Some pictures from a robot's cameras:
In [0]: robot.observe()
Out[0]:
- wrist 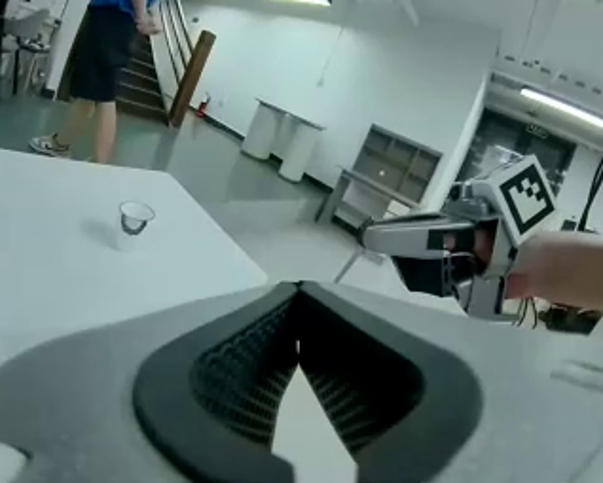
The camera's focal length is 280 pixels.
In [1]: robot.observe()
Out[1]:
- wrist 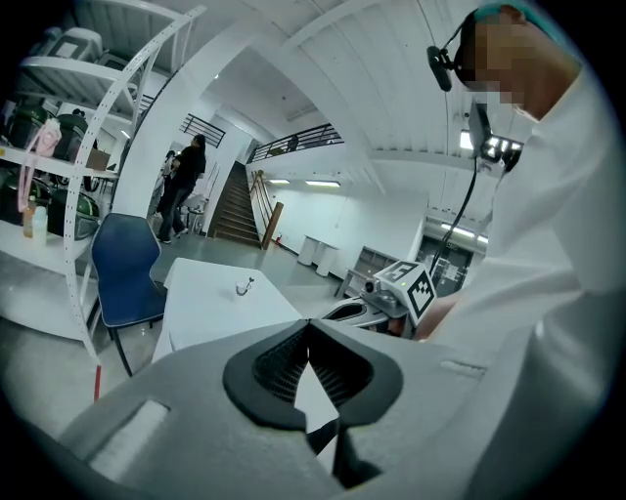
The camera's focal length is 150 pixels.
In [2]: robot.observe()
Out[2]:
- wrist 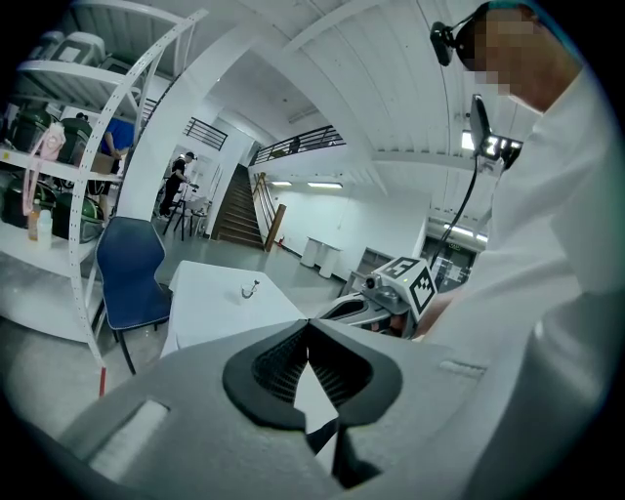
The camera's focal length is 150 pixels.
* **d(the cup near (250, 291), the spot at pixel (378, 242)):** 3.2 metres
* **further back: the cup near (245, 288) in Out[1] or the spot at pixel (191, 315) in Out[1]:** The cup near (245, 288) in Out[1]
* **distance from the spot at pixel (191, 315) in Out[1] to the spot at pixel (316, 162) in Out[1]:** 3.9 metres
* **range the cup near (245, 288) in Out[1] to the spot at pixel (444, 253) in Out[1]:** 6.1 metres
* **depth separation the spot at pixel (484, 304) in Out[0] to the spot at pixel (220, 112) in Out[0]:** 4.1 metres
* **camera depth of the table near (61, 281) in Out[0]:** 0.4 metres
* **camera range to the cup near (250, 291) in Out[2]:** 0.7 metres
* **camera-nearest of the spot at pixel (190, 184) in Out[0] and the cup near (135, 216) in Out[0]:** The cup near (135, 216) in Out[0]
